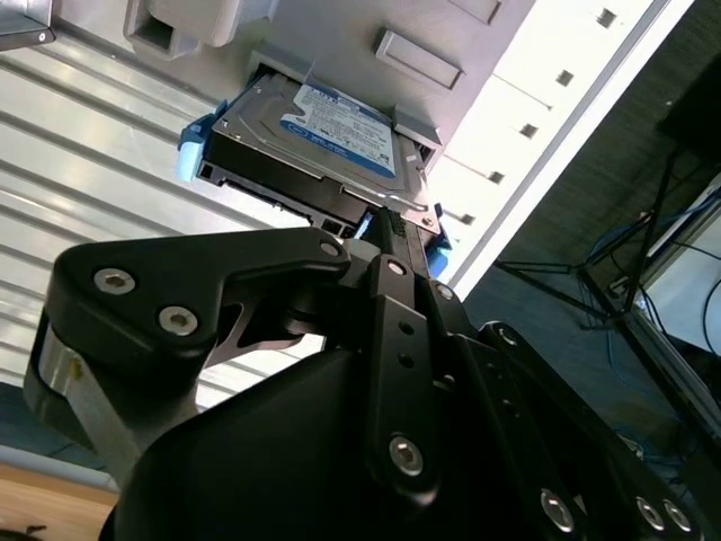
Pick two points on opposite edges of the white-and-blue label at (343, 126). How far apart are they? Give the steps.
Physical size ≈ 5.8 cm
Edges: (293, 101), (392, 150)
Size in pixels = √((392 - 293)² + (150 - 101)²) = 110 px
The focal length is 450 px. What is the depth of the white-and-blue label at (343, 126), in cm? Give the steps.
Depth = focal length × physical size / size in pixels = 450 × 5.8 / 110 = 23.7 cm
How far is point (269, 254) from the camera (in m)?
0.104
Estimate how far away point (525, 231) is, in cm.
123.9
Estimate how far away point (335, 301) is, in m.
0.118
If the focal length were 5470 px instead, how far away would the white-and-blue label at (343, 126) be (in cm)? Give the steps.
Depth = focal length × physical size / size in pixels = 5470 × 5.8 / 110 = 288.4 cm
